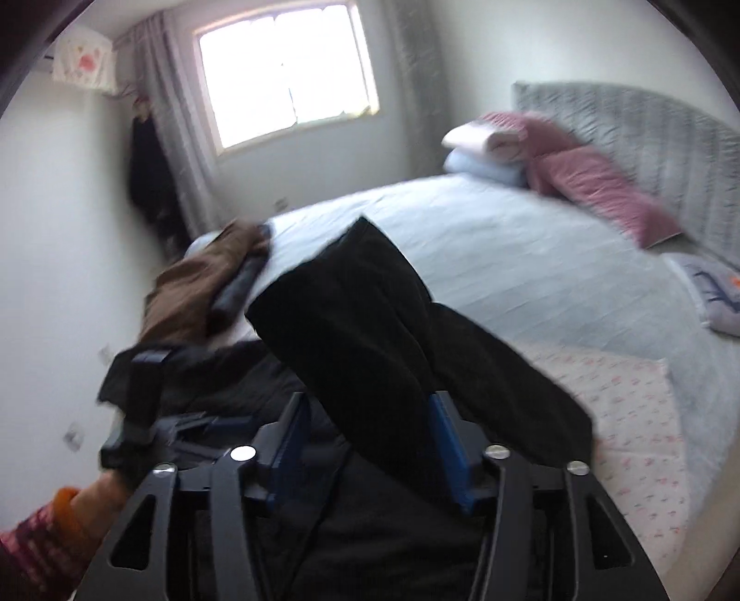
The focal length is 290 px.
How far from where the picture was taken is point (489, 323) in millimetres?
473

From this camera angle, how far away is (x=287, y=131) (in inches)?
72.10

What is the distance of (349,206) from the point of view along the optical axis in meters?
1.13

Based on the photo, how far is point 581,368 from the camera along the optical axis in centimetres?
35.7

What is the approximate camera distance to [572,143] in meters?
0.93

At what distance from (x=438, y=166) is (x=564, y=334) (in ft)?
7.27

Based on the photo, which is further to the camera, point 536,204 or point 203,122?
point 203,122

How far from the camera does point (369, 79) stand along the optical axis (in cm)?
172.5

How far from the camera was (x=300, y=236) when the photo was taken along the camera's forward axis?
0.95m

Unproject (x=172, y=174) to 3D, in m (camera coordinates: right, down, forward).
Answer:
(-1.374, -1.022, 1.432)

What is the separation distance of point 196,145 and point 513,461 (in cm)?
237.7

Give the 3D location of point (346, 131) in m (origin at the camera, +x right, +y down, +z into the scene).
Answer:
(-0.198, -1.558, 1.956)

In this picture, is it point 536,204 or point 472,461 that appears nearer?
point 472,461

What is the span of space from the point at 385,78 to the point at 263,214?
1582 mm

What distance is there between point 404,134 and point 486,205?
1.61 meters

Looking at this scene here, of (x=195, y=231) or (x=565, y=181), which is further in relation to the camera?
(x=195, y=231)

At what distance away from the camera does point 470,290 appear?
55.6 centimetres

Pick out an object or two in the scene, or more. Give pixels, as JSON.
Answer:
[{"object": "window", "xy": [287, 70]}, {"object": "grey padded headboard", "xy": [648, 134]}]
